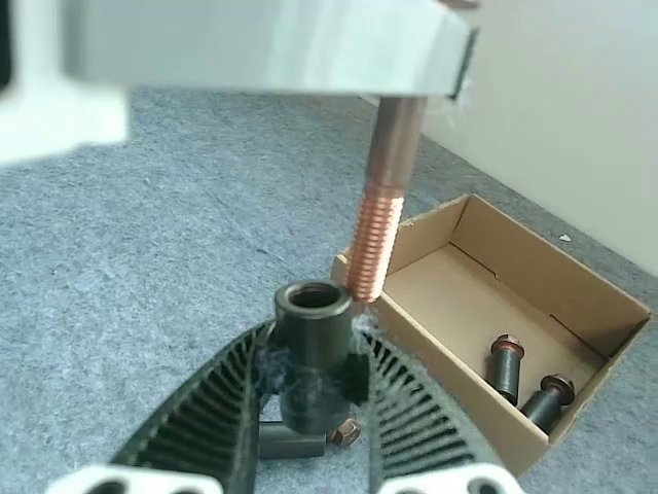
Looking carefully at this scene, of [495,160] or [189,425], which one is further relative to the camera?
[495,160]

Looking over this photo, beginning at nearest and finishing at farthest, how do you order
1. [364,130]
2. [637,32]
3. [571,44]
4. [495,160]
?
[637,32], [571,44], [495,160], [364,130]

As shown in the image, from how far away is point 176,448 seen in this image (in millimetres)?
81

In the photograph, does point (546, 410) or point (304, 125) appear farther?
point (304, 125)

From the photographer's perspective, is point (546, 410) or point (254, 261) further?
point (254, 261)

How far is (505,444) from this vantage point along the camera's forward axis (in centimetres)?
23.3

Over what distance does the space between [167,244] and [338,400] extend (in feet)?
0.875

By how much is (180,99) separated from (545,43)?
38.7cm

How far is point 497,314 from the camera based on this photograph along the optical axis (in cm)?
34.8

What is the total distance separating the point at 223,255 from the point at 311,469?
16.8 cm

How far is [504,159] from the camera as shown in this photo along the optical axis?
50.9 cm

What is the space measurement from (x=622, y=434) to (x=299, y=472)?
203 millimetres

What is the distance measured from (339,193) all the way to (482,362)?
206 mm

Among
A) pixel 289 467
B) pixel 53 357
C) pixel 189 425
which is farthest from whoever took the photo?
pixel 53 357

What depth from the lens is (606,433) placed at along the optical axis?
11.29 inches

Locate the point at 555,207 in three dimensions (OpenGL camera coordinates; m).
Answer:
(0.224, 0.042, -0.484)

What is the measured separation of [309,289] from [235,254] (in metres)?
0.246

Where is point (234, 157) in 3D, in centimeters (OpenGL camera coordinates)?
(-10.3, 8.7, -45.3)

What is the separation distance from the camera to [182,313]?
0.295m

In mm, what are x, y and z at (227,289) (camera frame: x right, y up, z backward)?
(-78, -29, -318)

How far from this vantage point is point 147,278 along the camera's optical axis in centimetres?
31.2

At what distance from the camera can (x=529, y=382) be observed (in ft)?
0.998

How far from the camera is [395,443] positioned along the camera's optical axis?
8.5 centimetres
